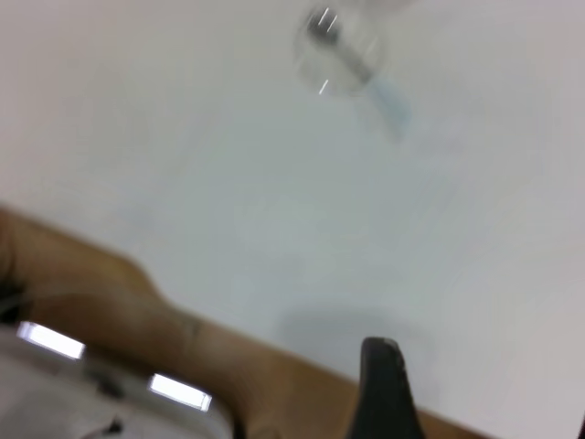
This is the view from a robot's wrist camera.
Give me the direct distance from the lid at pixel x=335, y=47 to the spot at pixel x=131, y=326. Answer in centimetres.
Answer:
Straight line: 31.7 centimetres.
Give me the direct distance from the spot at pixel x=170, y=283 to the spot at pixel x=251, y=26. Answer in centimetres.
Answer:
Straight line: 24.9 centimetres.
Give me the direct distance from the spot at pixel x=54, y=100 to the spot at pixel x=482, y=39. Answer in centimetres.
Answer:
Straight line: 39.9 centimetres.
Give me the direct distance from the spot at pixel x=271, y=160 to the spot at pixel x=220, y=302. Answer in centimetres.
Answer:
Straight line: 13.8 centimetres.
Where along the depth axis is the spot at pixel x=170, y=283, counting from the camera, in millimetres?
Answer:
Close to 502 millimetres.
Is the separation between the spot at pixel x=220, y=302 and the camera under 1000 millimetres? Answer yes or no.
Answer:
yes
